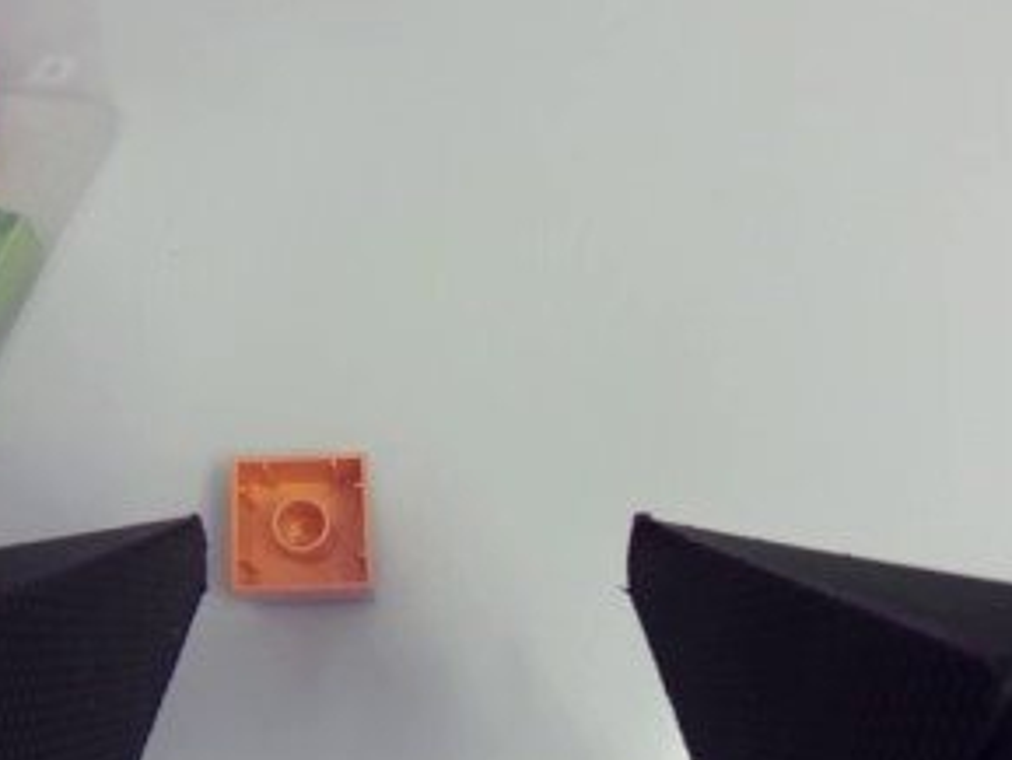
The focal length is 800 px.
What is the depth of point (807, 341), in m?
0.22
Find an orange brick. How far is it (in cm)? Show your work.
Pixel: (299, 495)
Edge pixels: (299, 457), (299, 597)
Span in the image = 597 - 457 = 140 px
Physical span: about 3.3 cm
Depth = focal length * physical span / span in the image = 800 * 3.3 / 140 = 18.9 cm
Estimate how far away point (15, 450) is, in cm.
20.2
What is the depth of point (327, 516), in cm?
17.6
